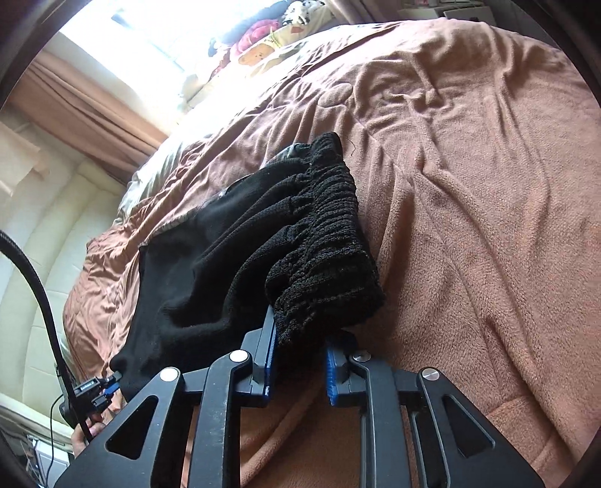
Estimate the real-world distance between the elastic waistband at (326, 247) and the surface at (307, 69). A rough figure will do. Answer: About 597 mm.
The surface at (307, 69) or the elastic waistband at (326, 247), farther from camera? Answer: The surface at (307, 69).
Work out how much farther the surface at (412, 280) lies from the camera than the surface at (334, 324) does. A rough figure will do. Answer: About 41 mm.
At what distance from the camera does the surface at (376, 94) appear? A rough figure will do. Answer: About 254 mm.
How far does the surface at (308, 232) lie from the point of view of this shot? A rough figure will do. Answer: About 135 mm.
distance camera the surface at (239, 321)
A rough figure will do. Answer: About 158 mm.
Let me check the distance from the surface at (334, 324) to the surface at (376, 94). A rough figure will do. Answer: About 303 mm.
